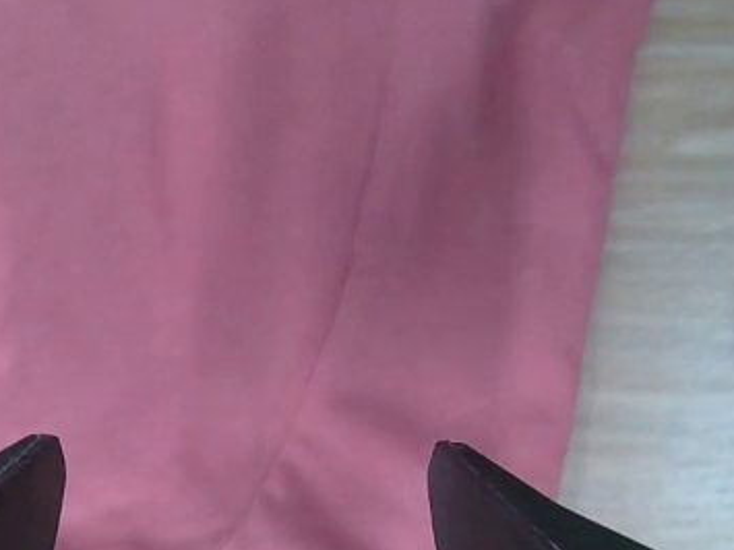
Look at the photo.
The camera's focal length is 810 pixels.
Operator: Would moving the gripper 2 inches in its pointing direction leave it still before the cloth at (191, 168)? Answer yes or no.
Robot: Yes
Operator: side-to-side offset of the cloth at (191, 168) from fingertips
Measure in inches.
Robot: Left 0.6 inches
